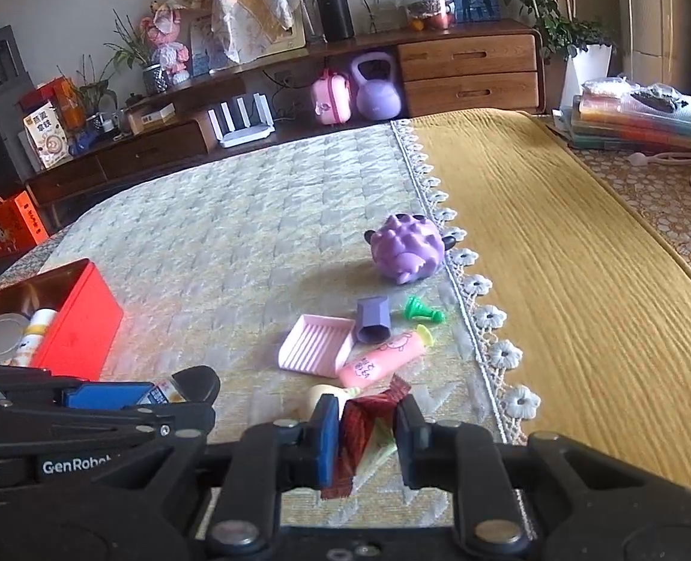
1. Find the depth of the spot at column 81, row 114. Answer in centimeters. Tell me briefly.
That's 200.4 cm.
2. how far apart the spot at column 22, row 234 and the spot at column 550, row 214
Answer in centimeters. Tell me briefly.
Around 253.9 cm.
3. Which of the spot at column 22, row 234 or the spot at column 69, row 10 is the shorter distance from the camera? Tell me briefly.
The spot at column 69, row 10 is closer to the camera.
4. Tell me the distance from the viewpoint to the spot at column 102, row 441. Answer in centimeters. Tell me briefly.
Approximately 13.0 cm.
5. At what distance from the camera does the spot at column 215, row 246 appear in centimeters? Tell me briefly.
Estimated at 44.5 cm.
